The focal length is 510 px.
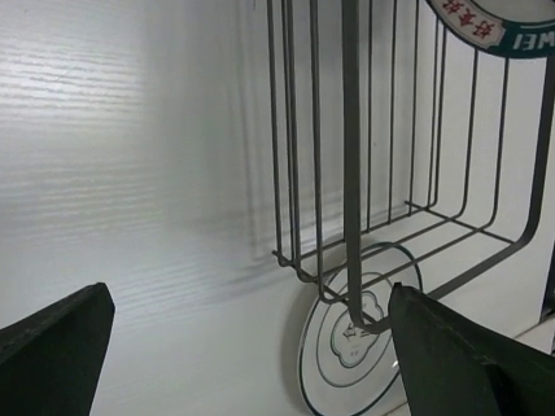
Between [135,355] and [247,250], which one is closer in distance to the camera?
[135,355]

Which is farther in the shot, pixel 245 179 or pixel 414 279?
pixel 414 279

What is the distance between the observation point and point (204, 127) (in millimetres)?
335

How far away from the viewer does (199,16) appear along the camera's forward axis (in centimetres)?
31.8

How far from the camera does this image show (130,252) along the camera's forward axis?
0.317 metres

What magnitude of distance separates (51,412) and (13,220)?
0.191m

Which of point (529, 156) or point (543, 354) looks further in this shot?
point (529, 156)

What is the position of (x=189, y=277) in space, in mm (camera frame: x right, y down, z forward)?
(-61, 49, 351)

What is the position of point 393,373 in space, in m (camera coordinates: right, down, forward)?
(0.128, 0.183, 0.554)

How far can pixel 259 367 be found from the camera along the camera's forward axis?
414 mm

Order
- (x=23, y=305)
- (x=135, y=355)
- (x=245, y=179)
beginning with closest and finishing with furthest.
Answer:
(x=23, y=305) < (x=135, y=355) < (x=245, y=179)

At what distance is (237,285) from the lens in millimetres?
382

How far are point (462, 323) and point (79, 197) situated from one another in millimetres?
239

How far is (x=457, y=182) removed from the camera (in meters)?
0.561

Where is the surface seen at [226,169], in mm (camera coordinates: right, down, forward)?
(-36, -27, 354)

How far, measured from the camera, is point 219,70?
1.100ft

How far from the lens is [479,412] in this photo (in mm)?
86

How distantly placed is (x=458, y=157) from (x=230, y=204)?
0.303 meters

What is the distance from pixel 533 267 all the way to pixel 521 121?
25.0 centimetres

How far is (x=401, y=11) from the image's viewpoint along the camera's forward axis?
44.3 cm

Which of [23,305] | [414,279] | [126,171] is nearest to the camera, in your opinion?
[23,305]

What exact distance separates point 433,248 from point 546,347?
47.4 centimetres

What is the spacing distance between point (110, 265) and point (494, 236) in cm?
47.9
